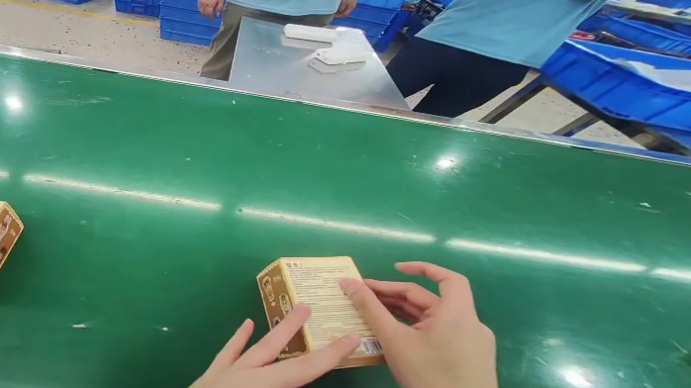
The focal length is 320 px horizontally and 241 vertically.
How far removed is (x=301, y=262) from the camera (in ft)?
1.027

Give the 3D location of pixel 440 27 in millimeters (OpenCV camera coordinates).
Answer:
(288, -699, 1151)

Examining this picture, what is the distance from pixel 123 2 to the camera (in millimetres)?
1914

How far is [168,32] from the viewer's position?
184.8cm

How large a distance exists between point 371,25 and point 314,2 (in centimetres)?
149.1

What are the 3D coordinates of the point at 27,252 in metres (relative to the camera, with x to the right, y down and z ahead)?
(-0.302, 0.088, 0.234)

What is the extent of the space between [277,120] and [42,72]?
0.445 meters

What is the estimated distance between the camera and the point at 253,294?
33.6 centimetres

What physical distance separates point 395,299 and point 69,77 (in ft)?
2.019

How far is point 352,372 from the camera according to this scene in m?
0.340

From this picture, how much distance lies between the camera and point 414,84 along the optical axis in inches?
53.64

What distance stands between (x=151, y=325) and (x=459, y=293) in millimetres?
251

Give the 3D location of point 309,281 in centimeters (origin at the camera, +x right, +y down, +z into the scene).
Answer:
(-3.3, 10.0, 30.4)

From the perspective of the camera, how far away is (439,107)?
1.423 m

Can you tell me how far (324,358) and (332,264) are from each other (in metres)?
0.099

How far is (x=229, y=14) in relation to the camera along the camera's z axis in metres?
0.973

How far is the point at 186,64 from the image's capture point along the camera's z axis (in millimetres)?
1785
